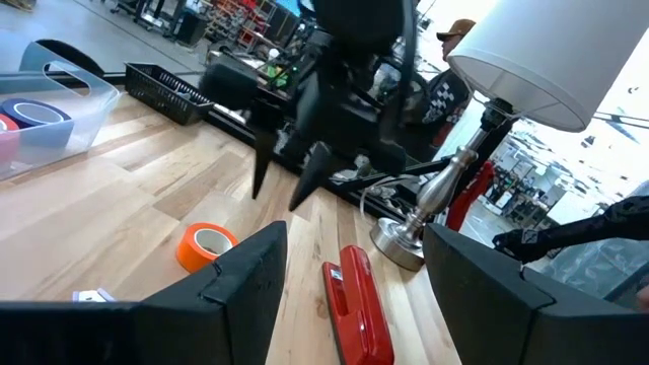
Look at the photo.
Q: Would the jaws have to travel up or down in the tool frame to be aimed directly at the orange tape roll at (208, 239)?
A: down
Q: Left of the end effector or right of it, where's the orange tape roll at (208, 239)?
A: left
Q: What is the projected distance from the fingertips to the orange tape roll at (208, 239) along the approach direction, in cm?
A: about 22.9 centimetres
